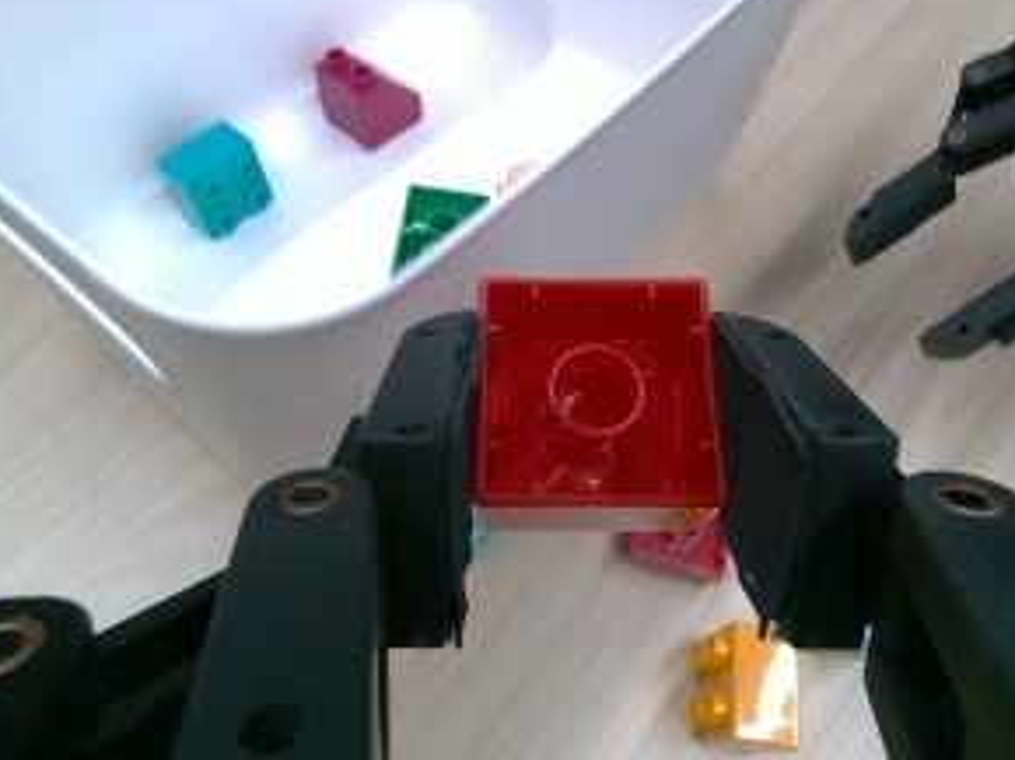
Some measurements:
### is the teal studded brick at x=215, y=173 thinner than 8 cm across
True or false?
True

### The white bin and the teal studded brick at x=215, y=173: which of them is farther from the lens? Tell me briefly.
The teal studded brick, I'd say.

